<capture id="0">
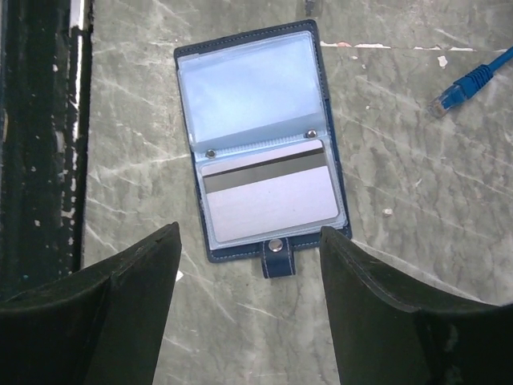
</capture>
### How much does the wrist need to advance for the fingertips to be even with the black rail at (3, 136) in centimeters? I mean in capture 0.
11.9 centimetres

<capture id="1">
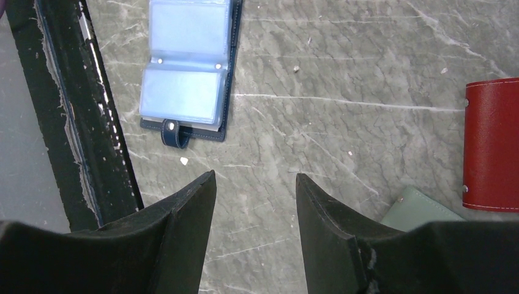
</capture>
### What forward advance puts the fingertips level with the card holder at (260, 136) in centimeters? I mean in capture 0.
9.9 centimetres

